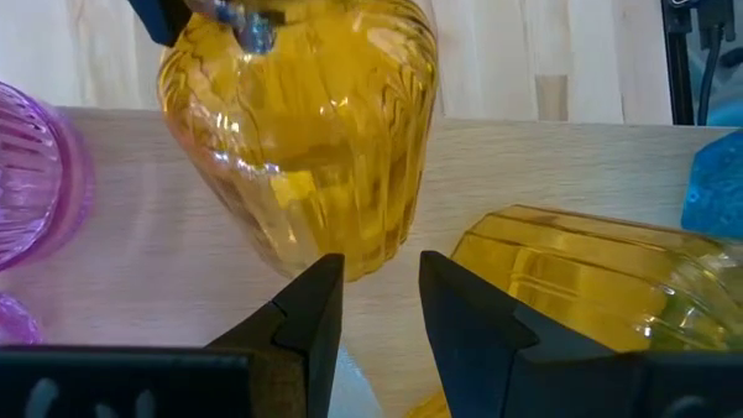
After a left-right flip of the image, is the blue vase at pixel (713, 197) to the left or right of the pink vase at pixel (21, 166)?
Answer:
left
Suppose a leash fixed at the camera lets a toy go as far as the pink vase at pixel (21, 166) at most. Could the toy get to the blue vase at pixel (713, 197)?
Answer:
no
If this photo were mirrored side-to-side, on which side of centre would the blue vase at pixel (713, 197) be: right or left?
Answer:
left
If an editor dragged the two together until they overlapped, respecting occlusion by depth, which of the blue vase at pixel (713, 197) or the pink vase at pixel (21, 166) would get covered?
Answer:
the blue vase
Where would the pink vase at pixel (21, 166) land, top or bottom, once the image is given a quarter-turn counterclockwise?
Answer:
bottom
